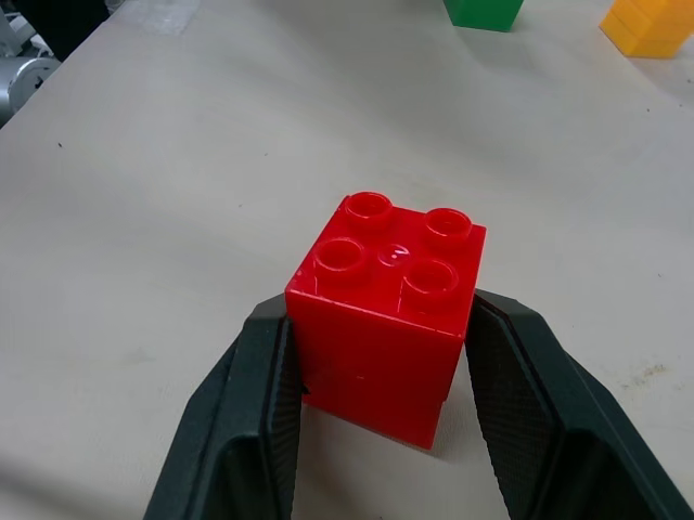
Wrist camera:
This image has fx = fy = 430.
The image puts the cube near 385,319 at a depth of 2.9 in.
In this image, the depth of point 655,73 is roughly 9.4 in.
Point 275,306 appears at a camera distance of 3.4 in.
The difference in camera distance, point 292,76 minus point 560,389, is 5.0 in.
